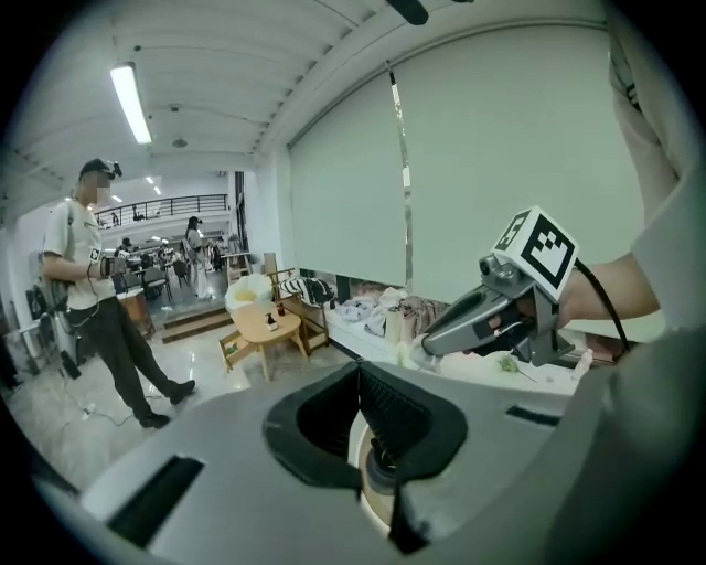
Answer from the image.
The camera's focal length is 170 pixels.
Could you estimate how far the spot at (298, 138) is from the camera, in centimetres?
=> 181.0 centimetres
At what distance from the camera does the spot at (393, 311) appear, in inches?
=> 43.2 inches
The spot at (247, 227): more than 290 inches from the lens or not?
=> Nope
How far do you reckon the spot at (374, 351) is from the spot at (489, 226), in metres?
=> 1.209 metres
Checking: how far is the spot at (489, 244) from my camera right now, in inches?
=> 31.3 inches
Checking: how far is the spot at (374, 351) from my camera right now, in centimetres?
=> 132.3 centimetres
